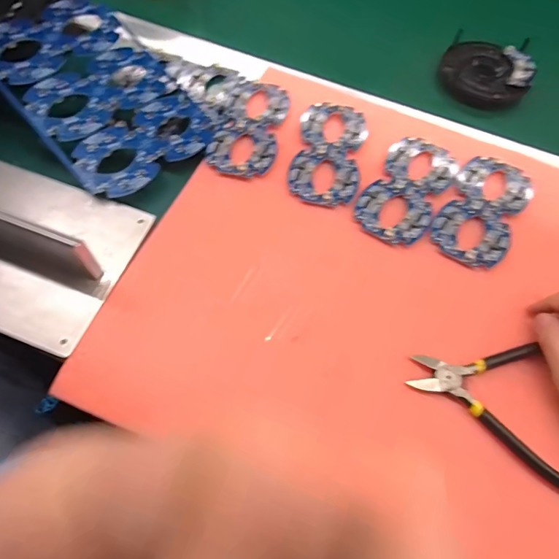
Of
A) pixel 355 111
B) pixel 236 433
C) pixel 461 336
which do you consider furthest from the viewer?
pixel 355 111

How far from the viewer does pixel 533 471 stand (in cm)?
30.0

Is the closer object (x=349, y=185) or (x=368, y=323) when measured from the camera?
(x=368, y=323)

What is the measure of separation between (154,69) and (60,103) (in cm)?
9.8

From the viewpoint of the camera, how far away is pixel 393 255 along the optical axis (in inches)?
14.69

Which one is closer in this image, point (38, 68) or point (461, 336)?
point (461, 336)

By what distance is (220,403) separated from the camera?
12.21 inches

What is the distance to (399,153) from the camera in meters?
0.418

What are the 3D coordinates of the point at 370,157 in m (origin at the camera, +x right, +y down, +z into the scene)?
(0.089, -0.119, 0.416)

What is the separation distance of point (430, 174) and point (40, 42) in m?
0.395

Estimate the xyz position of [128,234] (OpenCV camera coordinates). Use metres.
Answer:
(-0.132, -0.039, 0.371)

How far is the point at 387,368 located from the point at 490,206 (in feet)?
0.619

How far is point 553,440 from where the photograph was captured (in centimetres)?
30.6

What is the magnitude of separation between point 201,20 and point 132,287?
49.1cm

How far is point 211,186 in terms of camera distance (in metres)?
0.396

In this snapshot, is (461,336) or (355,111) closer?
(461,336)

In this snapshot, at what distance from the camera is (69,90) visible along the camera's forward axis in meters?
0.401

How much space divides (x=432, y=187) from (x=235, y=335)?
0.233m

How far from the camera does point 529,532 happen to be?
285 millimetres

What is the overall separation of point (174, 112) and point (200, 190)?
0.307 feet

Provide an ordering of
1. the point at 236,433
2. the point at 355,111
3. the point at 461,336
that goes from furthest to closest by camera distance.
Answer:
the point at 355,111 > the point at 461,336 > the point at 236,433

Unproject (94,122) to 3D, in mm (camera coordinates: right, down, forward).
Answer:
(-172, -146, 393)

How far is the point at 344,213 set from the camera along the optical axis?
388 millimetres
